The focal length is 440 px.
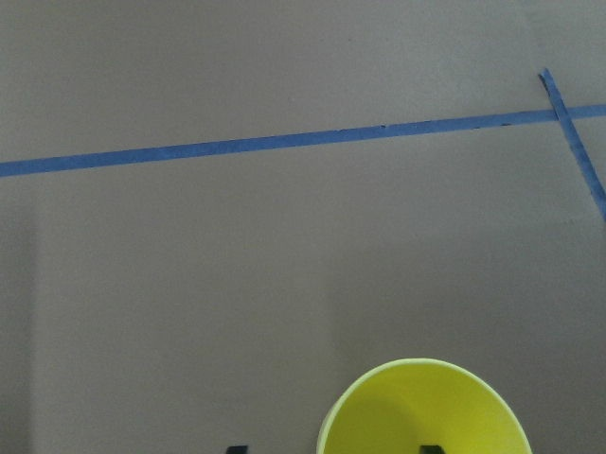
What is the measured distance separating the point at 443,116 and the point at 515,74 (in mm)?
74

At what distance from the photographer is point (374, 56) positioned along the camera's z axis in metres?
0.319

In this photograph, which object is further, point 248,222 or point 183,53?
point 183,53

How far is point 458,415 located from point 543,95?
0.241 m

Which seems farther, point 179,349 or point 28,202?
point 28,202

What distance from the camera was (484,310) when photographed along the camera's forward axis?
0.257 m

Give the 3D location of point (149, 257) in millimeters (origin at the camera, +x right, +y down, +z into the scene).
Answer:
(-87, 16, 249)

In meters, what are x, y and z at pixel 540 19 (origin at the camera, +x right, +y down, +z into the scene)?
(0.189, -0.168, 0.349)

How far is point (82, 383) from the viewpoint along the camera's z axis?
0.729ft

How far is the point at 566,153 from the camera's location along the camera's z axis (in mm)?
304

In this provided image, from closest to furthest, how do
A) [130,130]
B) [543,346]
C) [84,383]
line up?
1. [84,383]
2. [543,346]
3. [130,130]

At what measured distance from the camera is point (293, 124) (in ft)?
0.955

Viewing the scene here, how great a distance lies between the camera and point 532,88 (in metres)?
0.322

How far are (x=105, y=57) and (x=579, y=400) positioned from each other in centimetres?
36.0

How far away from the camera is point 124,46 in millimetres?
301

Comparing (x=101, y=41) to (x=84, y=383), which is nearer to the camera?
(x=84, y=383)

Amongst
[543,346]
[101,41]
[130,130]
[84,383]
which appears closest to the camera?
[84,383]

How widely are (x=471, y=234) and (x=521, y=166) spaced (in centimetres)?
6.5

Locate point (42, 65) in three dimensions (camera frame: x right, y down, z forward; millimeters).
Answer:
(-172, -108, 289)

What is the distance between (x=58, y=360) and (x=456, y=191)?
250 mm

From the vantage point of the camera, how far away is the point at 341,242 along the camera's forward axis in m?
0.264

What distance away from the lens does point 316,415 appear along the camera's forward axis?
22.7 centimetres

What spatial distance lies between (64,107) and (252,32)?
0.136 m
